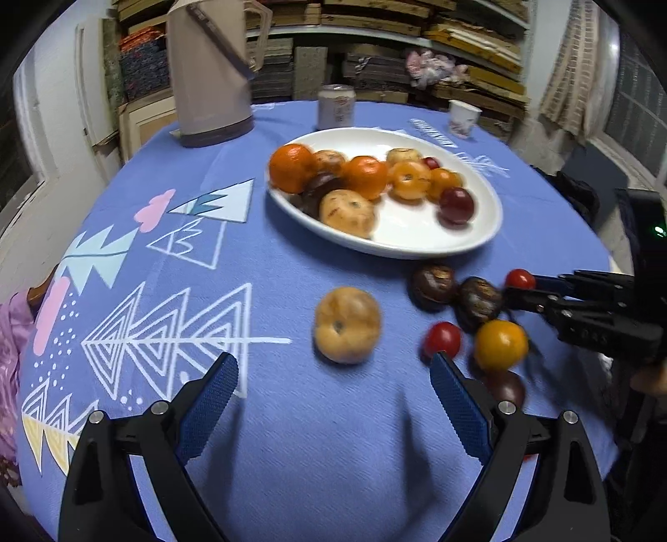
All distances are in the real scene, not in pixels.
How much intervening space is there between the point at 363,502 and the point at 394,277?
16.4 cm

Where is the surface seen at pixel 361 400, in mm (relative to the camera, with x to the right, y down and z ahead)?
(16, 69, 142)

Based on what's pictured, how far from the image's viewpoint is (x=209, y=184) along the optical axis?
0.286 metres

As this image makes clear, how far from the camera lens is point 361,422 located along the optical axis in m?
0.133

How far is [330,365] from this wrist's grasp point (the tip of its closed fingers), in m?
0.030

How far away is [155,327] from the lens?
0.525 ft

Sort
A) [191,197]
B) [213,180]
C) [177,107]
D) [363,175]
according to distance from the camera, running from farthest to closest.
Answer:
[177,107] → [213,180] → [191,197] → [363,175]

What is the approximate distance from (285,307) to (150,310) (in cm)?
11.5

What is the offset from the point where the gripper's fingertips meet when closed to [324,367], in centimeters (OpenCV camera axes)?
(-0.6, 1.7, 2.4)

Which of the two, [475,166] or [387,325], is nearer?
[387,325]

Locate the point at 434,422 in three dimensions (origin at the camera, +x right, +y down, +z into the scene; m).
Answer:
(0.061, 0.085, 0.133)

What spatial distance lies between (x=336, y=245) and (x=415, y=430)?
0.158m

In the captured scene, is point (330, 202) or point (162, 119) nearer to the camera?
point (330, 202)

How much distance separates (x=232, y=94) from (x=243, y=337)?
42.6 cm

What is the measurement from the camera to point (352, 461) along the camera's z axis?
0.387 ft

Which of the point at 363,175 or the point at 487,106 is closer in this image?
the point at 363,175

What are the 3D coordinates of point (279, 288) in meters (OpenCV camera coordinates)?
(-0.042, 0.004, 0.190)

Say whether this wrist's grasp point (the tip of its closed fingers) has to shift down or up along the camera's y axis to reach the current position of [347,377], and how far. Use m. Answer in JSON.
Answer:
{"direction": "down", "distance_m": 0.023}

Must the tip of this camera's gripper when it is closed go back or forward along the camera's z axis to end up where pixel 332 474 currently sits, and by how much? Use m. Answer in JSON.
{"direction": "back", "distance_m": 0.018}

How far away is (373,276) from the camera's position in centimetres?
20.2

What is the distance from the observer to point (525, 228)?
0.884 ft

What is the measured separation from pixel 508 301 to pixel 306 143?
292mm

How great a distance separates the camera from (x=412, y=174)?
235 millimetres

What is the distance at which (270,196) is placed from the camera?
26.7 centimetres

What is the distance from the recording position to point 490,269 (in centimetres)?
21.6

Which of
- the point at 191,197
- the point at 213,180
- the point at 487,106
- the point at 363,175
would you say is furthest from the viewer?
the point at 487,106

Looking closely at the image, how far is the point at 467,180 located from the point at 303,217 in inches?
9.05
